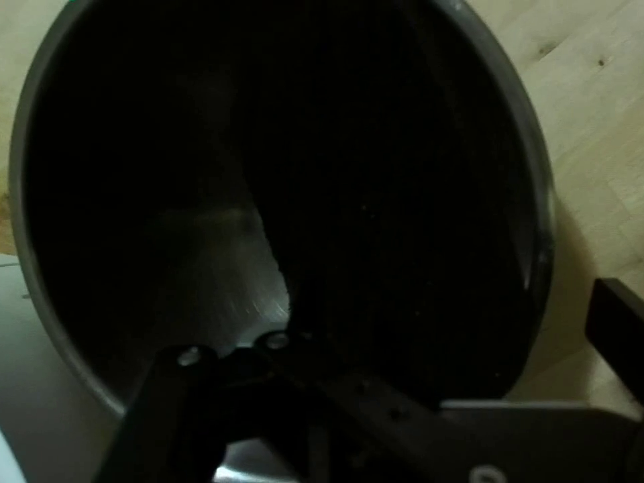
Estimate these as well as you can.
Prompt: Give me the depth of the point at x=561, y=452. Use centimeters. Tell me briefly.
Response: About 8.1 centimetres.

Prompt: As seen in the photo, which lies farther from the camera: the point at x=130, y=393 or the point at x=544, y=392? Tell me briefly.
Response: It would be the point at x=544, y=392.

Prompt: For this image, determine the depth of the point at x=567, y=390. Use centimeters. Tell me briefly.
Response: 27.3 centimetres.

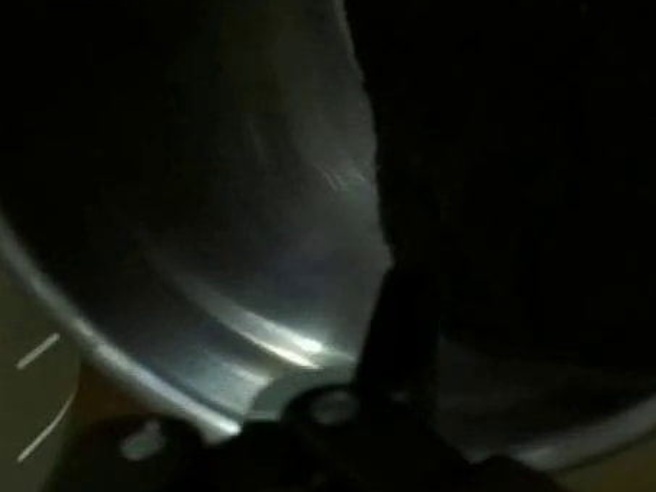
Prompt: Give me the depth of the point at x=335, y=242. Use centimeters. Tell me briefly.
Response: About 32.1 centimetres.

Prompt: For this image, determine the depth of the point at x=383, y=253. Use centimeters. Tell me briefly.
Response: 32.0 centimetres.

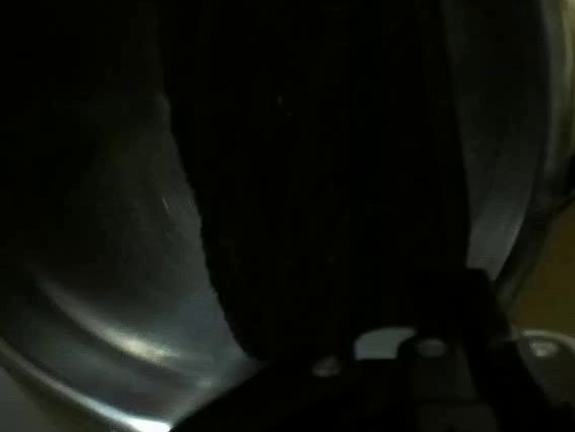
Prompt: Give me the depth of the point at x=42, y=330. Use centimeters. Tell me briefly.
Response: About 24.6 centimetres.

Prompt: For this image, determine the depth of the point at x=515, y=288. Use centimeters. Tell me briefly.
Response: 20.2 centimetres.

